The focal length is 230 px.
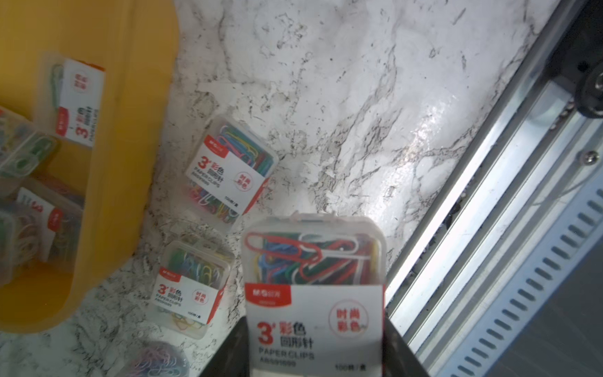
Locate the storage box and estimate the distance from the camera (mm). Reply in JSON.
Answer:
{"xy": [132, 93], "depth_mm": 138}

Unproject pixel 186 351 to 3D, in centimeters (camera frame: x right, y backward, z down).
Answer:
(-11.1, -22.4, 14.8)

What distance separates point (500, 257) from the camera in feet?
0.62

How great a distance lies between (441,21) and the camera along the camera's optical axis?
0.532 feet

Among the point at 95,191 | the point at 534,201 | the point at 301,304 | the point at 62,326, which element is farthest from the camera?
the point at 62,326

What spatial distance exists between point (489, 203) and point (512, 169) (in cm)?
2.9

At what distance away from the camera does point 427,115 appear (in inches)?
6.84

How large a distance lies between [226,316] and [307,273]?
180 millimetres

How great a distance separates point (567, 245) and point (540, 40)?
153 mm

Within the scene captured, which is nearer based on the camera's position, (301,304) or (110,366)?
(301,304)

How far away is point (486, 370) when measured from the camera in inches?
8.18

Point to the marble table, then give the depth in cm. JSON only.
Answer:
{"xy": [366, 93], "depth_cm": 17.3}

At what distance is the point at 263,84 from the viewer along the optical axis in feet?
0.58

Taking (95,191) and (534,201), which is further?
(534,201)

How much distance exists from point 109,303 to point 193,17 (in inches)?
9.38

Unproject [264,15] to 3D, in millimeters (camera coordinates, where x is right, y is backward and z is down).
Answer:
(-25, -167, -113)

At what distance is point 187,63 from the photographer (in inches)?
6.92

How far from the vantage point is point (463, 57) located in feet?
0.54

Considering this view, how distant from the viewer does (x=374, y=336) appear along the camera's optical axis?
7.2cm
